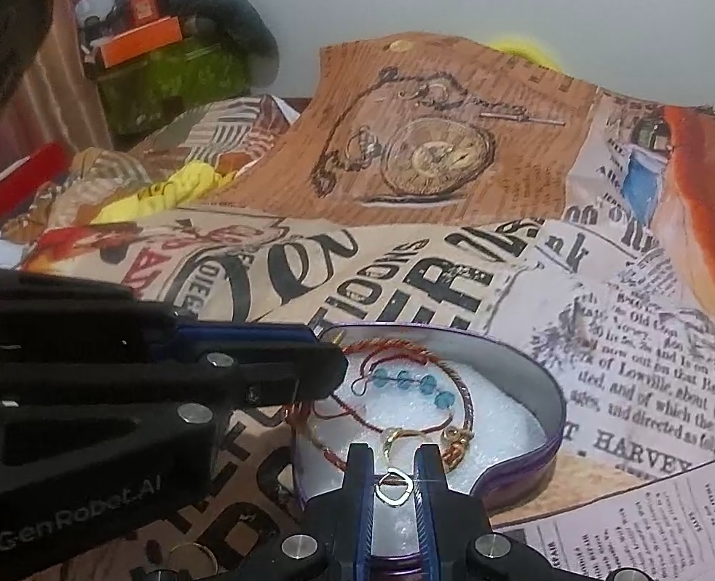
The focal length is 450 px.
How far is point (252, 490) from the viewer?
15.6 centimetres

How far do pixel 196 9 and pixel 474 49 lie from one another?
3.759 ft

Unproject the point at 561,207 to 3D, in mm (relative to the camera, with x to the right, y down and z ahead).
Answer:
(178, -77, 365)

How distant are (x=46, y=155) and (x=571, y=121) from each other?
4.030ft

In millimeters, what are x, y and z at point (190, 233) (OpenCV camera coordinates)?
(-154, -55, 394)

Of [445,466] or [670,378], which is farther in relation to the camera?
[670,378]

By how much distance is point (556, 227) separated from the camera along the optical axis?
1.076 feet

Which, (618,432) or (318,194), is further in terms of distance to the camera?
(318,194)

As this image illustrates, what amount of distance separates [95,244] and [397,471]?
0.309 m

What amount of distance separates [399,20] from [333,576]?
154.0cm

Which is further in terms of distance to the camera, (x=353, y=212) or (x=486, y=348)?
(x=353, y=212)

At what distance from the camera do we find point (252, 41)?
57.98 inches

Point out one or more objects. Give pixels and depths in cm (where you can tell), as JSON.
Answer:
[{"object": "small gold heart-shaped ring", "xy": [397, 487]}, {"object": "blue-bead bracelet", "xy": [408, 381]}, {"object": "purple heart-shaped tin", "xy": [535, 389], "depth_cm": 15.7}]

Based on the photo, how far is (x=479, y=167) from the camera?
461 mm

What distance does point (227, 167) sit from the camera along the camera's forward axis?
87.7cm

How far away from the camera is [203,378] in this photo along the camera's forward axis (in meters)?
0.093

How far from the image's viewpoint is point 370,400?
170mm

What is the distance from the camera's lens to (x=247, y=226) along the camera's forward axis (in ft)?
1.473
